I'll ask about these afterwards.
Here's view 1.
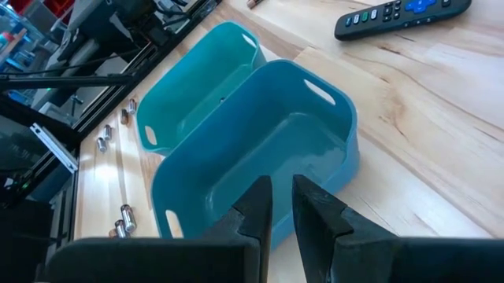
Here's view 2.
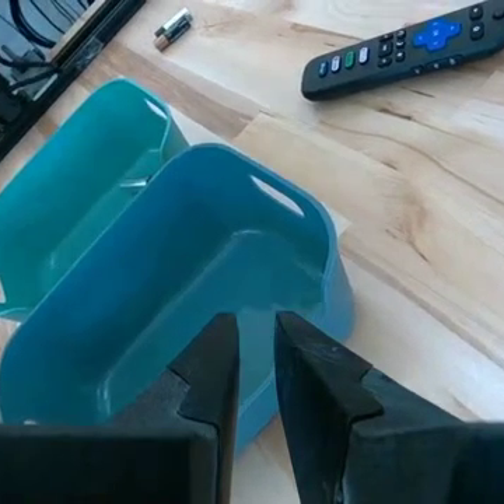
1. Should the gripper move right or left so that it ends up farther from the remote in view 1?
Left.
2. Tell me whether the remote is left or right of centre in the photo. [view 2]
Right.
